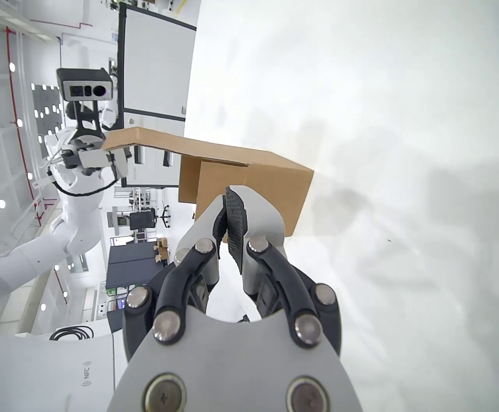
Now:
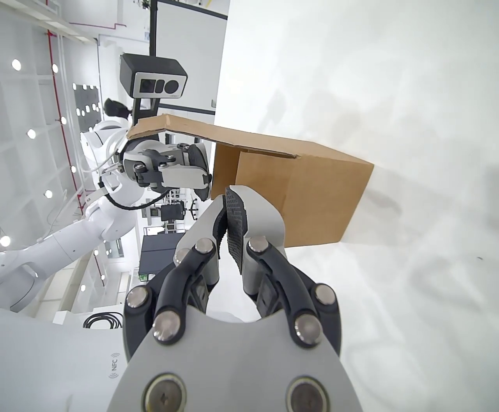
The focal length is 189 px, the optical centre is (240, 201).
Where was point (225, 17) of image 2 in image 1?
[194, 28]
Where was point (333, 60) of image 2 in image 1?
[285, 82]
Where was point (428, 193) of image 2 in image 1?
[353, 194]
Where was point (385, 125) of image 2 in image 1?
[322, 139]
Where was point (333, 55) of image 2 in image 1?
[284, 77]
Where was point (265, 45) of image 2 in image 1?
[230, 61]
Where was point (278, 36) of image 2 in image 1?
[241, 55]
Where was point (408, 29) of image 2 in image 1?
[338, 61]
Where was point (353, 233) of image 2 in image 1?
[302, 229]
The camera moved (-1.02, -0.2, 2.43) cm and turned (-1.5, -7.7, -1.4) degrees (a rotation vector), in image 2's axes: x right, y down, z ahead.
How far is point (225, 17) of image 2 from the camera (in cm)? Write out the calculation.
Match in image 1: (194, 28)
Lens distortion: too large to triangulate
Depth ≈ 67.1 cm
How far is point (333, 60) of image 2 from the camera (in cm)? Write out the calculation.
Match in image 1: (285, 82)
Lens distortion: too large to triangulate
Depth ≈ 18.1 cm
